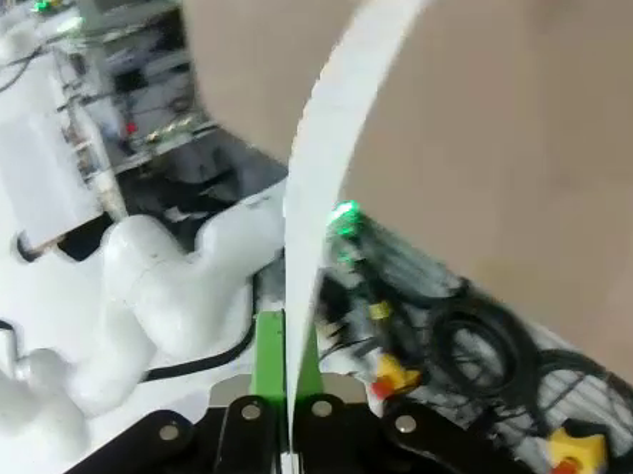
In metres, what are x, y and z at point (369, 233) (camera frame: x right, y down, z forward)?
(0.088, -0.006, 0.859)

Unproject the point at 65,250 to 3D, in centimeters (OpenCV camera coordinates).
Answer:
(-142.9, 8.4, 271.6)

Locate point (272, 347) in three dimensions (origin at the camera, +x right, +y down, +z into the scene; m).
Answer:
(-0.011, 0.028, 0.128)

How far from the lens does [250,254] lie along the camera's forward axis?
0.792m

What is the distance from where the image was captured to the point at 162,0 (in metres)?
2.096

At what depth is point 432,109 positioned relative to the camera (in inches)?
17.16

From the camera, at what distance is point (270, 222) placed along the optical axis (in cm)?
80.1

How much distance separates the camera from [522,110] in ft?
1.177

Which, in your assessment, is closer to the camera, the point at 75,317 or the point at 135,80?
the point at 135,80

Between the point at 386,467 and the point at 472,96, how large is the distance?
354 mm

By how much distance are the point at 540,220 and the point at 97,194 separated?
2267 mm

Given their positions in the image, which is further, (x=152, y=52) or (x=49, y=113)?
(x=152, y=52)

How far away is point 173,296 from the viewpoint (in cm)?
72.0

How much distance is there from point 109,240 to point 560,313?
2.117ft

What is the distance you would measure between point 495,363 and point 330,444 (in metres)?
0.719

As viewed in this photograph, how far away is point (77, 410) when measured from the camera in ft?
2.645

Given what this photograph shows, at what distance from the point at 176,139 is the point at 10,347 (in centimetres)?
195.9

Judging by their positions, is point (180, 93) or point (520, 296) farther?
point (180, 93)

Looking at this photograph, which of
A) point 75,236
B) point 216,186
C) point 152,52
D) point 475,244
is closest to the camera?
point 475,244

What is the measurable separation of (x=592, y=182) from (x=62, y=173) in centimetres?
232.3

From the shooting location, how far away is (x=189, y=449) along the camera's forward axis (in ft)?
0.315

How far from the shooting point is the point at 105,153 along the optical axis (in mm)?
2216

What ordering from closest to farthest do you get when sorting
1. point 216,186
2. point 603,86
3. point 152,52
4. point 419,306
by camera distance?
point 603,86
point 419,306
point 152,52
point 216,186
